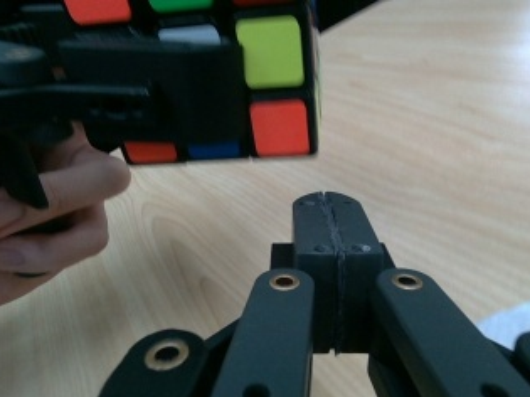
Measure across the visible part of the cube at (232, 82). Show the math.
Physical size ≈ 4.5 cm
Endpoints: (84, 82), (317, 82)
Apparent size = 317 − 84 = 233 px
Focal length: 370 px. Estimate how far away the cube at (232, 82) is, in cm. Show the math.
Distance = focal length × physical size / apparent size = 370 × 4.5 / 233 = 7.1 cm
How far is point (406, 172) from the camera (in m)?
0.237
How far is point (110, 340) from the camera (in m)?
0.204
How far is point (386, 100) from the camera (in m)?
0.317
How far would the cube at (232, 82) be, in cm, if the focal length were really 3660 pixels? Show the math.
Distance = focal length × physical size / apparent size = 3660 × 4.5 / 233 = 70.7 cm
